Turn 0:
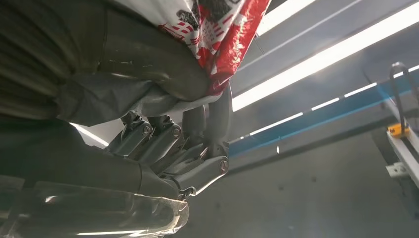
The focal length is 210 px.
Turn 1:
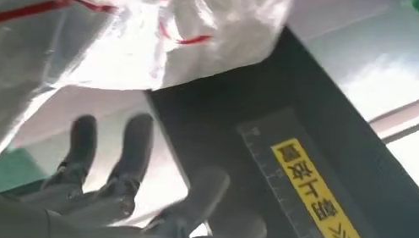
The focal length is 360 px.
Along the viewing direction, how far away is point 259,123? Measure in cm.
27
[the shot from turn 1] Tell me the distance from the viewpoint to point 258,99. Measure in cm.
28
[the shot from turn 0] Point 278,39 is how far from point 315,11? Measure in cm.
42
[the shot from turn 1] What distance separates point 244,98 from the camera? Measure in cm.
28
